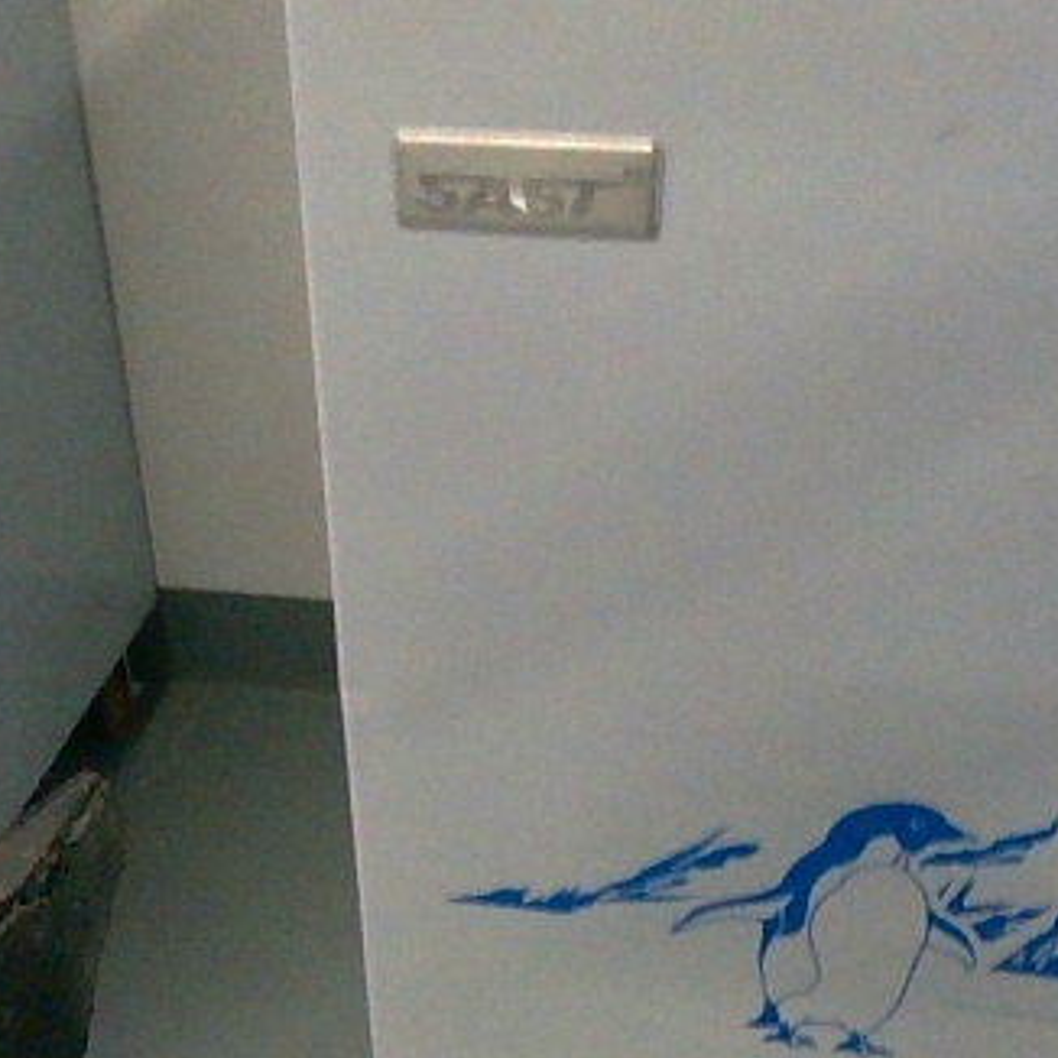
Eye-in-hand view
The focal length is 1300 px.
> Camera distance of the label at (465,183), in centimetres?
Roughly 34.5 centimetres.
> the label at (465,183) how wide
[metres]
Something like 0.025 metres.
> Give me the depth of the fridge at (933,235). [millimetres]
It's roughly 330 millimetres from the lens.
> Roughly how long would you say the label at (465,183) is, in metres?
0.069 metres.
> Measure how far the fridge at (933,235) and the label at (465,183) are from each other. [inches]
It's about 4.8 inches.
